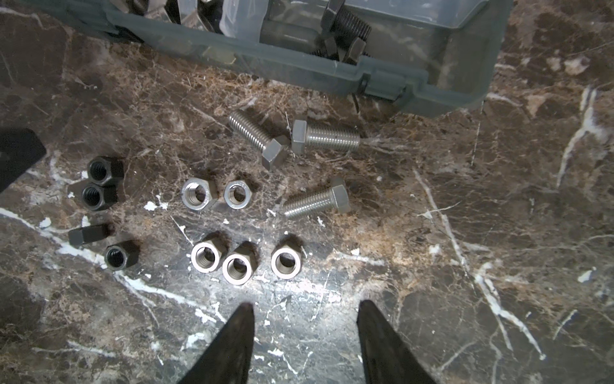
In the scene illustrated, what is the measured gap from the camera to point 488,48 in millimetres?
119

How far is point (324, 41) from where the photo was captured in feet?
0.495

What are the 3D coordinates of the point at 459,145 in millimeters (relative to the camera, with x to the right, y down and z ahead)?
(118, -33, 166)

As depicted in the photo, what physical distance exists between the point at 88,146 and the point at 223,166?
0.121 metres

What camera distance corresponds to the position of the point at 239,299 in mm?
185

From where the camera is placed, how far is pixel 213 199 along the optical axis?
6.82 inches

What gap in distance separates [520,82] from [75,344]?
1.409 feet

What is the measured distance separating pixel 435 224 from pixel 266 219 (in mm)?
135

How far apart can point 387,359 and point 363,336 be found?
26 mm

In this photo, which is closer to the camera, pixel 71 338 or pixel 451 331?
pixel 451 331

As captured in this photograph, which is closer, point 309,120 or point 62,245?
point 309,120

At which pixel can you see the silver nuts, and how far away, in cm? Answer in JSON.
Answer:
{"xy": [237, 266], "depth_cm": 18.3}

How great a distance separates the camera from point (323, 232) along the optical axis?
0.582 feet

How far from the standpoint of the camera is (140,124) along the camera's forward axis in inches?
7.19

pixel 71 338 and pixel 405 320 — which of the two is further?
pixel 71 338

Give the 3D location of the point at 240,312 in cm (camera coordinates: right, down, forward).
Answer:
(-2.6, 4.4, 8.5)

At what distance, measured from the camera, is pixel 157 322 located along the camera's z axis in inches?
7.56

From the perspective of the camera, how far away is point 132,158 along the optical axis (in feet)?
0.607
